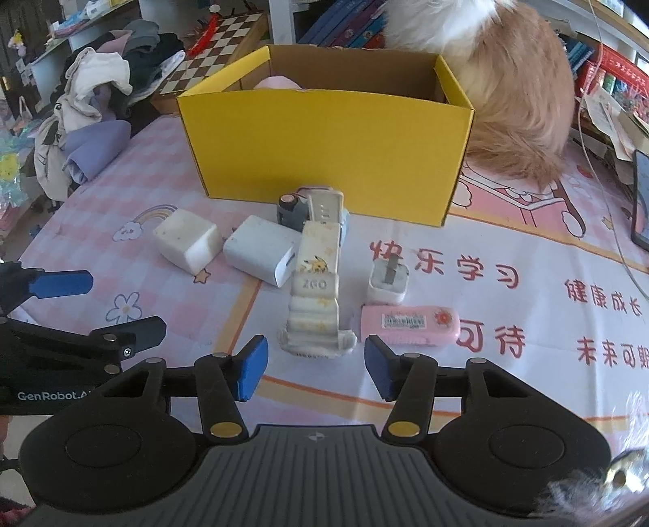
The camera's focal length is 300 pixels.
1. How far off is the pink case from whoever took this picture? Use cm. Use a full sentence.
From the look of it, the pink case is 18.3 centimeters from the camera.
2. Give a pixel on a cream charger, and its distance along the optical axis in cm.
x=188, y=241, 22.4 centimeters
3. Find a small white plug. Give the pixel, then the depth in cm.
x=387, y=282, 19.1 centimeters
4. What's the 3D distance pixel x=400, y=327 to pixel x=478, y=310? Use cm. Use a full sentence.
The distance of pixel x=400, y=327 from pixel x=478, y=310 is about 7.3 centimeters.
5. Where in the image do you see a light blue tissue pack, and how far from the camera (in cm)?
The camera can't see the light blue tissue pack from here.
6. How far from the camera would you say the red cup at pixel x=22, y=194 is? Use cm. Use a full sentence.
I'd need a view that shows the red cup, and this one doesn't.
